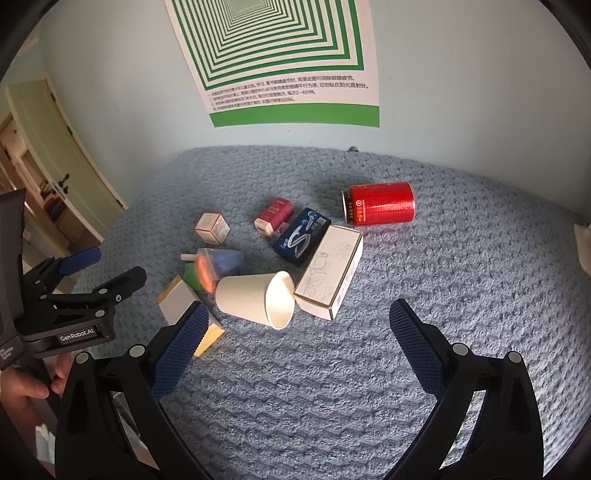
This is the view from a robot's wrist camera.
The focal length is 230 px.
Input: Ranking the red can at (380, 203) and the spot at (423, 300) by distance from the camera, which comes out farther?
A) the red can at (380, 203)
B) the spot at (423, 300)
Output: A
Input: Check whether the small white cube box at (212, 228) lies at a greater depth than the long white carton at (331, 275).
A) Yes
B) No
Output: A
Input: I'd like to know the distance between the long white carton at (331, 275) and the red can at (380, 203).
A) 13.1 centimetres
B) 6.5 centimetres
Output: A
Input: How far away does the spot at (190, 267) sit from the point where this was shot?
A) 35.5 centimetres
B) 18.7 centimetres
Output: A
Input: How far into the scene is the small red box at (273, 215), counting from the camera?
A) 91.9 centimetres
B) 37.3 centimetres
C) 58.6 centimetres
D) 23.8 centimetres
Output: B
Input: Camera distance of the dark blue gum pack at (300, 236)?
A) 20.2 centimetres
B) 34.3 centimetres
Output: B
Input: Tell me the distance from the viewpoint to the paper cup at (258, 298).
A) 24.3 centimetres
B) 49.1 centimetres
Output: A
